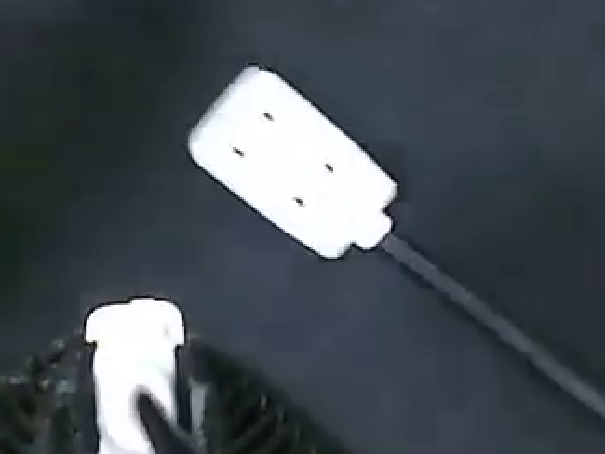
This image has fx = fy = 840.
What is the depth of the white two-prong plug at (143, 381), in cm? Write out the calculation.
Actual size ≈ 1.2 cm
Opposite edges: (93, 385), (175, 379)
Size in the image = sqrt((175 - 93)^2 + (385 - 379)^2) = 82 px
Depth = focal length * actual size / size in the image = 840 * 1.2 / 82 = 12.3 cm
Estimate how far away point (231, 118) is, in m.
0.23
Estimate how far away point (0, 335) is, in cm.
25.4
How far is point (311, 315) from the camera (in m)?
0.25
